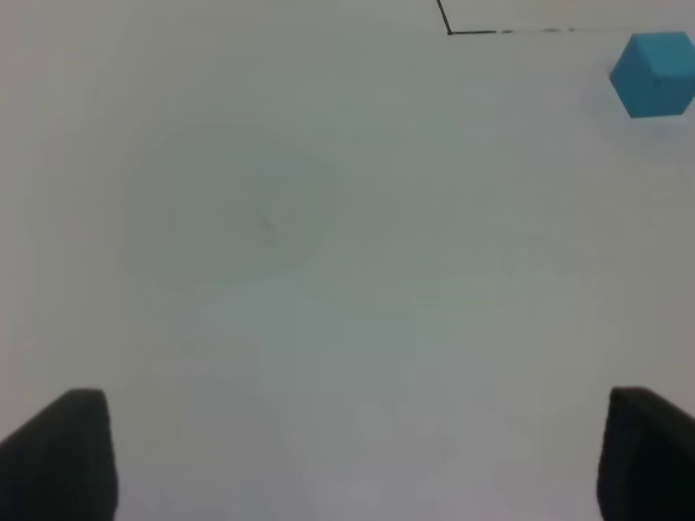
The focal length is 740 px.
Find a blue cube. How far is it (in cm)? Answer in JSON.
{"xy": [661, 72], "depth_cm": 46.5}
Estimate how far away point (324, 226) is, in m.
0.420
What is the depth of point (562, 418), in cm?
37.1
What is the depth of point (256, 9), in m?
0.517
